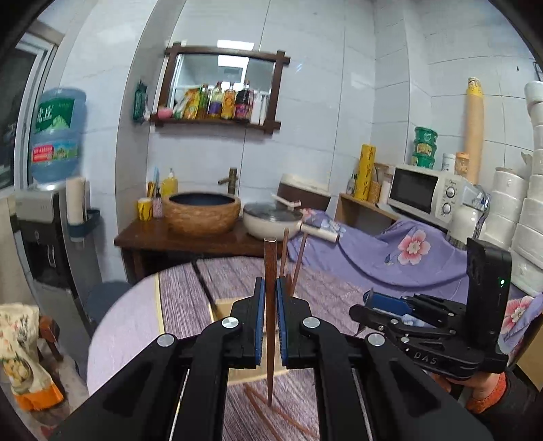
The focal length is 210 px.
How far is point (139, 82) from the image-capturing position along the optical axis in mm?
697

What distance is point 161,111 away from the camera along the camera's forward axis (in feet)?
3.013

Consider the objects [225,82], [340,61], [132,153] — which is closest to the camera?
[132,153]

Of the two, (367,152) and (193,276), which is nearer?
(193,276)

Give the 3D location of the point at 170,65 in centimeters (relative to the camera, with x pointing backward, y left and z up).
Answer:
(-88.7, 59.6, 93.0)

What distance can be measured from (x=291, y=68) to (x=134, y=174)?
3.675 ft

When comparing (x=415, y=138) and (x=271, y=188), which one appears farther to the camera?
(x=271, y=188)

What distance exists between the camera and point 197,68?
3.172 ft

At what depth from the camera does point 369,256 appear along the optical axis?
2.774 ft

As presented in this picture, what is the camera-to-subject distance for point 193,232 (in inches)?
33.44

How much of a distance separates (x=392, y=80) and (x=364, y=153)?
613mm

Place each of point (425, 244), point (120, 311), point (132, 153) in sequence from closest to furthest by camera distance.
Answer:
point (120, 311) → point (425, 244) → point (132, 153)

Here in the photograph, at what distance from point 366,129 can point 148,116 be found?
4.533 feet

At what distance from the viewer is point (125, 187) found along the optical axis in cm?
82.1

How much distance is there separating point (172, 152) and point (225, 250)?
70.0 centimetres

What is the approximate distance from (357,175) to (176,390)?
1.385 m

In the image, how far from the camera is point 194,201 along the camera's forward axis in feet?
3.548

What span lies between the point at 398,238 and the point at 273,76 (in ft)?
3.683

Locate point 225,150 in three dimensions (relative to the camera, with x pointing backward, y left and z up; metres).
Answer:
(-1.161, 0.266, 0.412)

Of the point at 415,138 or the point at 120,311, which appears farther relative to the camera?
the point at 415,138

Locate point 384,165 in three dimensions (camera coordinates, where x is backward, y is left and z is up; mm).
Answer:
(-1123, -693, 344)

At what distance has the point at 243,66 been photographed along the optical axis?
3.340 feet

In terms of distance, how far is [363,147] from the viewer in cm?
118.2
